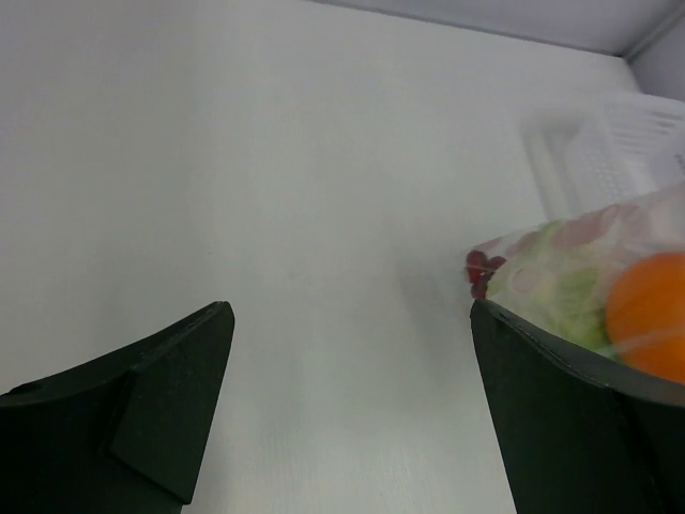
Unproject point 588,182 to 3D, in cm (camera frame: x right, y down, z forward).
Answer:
(34.8, -10.9, 60.1)

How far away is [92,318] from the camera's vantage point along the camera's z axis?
14.48 inches

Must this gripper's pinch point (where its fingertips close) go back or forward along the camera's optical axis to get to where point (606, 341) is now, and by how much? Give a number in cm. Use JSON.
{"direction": "forward", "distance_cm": 11.6}

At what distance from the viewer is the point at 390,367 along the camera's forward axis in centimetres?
43.7

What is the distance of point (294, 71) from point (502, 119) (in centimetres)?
32.6

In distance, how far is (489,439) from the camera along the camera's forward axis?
1.447 ft

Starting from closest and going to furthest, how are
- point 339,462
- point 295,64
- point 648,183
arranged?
1. point 339,462
2. point 295,64
3. point 648,183

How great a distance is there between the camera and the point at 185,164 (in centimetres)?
45.2

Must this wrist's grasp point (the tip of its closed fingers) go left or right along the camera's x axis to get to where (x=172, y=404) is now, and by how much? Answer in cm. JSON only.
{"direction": "left", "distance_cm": 4.3}

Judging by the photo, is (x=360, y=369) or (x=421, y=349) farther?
(x=421, y=349)

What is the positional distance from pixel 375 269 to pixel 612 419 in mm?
408

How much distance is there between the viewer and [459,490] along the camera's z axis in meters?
0.410

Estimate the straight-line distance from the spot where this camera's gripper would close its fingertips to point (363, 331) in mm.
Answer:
300

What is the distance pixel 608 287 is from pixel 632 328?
0.105 ft

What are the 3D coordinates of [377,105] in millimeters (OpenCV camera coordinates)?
(40, -209, 574)

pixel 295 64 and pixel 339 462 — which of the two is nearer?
pixel 339 462

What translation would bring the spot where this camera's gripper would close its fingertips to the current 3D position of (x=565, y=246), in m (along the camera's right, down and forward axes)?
(0.158, -0.027, 0.155)

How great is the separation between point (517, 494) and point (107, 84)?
534 millimetres

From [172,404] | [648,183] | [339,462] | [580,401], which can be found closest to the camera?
[580,401]

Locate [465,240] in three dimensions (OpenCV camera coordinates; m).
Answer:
(0.149, -0.022, 0.532)

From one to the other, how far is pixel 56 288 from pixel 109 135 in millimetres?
171

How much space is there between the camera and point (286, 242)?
1.488 feet

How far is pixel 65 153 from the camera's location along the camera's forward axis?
415 millimetres

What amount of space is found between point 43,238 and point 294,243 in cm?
23.5

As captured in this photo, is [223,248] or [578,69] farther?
[578,69]

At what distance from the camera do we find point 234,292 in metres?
0.416

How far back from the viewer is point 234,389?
382mm
